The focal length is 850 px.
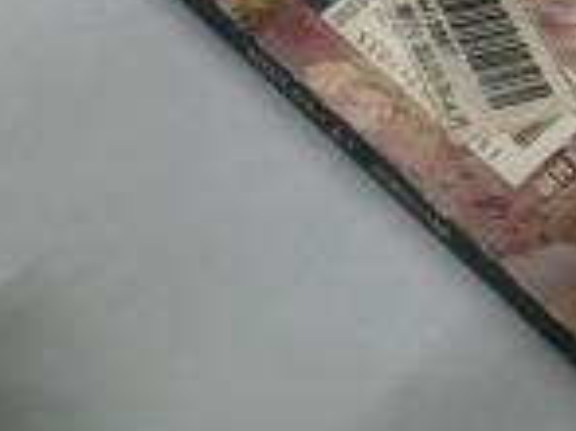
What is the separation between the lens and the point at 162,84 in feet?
0.390

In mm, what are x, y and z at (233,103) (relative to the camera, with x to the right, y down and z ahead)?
(-8, -16, 119)

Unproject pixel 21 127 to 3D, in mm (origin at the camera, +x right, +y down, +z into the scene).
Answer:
(-36, -12, 114)

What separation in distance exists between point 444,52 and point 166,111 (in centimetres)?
3.9

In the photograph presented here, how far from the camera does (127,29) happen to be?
12.3cm

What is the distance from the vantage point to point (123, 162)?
0.113 meters

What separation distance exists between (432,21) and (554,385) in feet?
0.168

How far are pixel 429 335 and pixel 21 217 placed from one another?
5.4 centimetres

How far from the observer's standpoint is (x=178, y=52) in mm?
122

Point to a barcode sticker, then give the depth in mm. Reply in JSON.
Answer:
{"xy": [476, 25], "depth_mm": 120}

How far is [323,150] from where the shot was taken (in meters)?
0.116

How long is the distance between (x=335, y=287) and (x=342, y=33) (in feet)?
0.116

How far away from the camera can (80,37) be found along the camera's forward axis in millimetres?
121

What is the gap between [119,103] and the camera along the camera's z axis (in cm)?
11.7

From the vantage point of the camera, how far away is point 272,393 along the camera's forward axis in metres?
0.101
